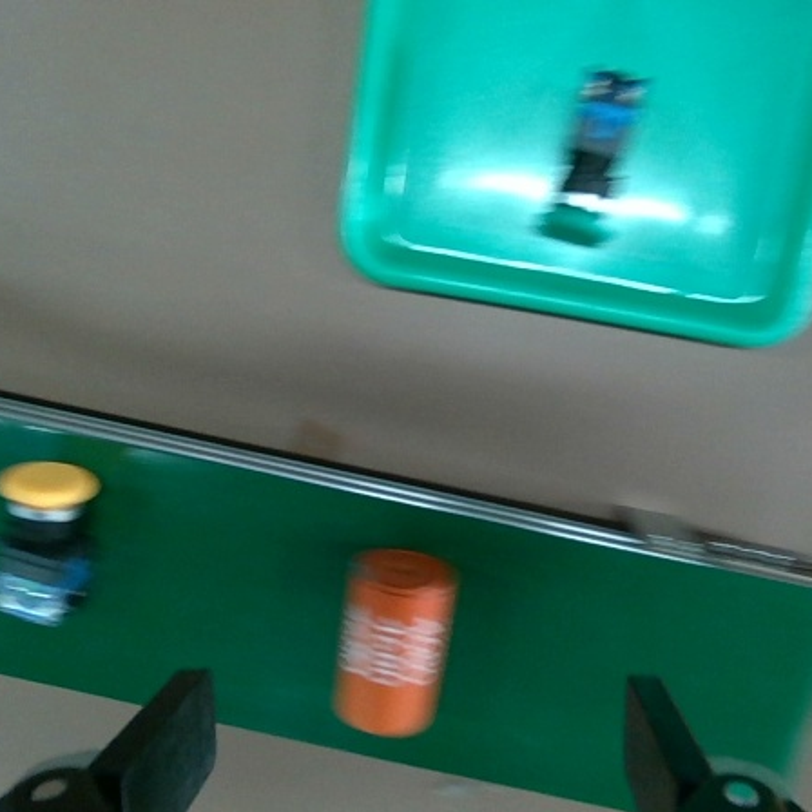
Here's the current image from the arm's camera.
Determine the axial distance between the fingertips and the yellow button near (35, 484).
19.1 centimetres
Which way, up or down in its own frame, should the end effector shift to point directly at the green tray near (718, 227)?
up
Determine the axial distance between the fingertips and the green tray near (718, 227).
23.4 centimetres
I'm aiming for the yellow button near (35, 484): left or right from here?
left
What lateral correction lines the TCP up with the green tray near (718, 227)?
right 14.7 centimetres
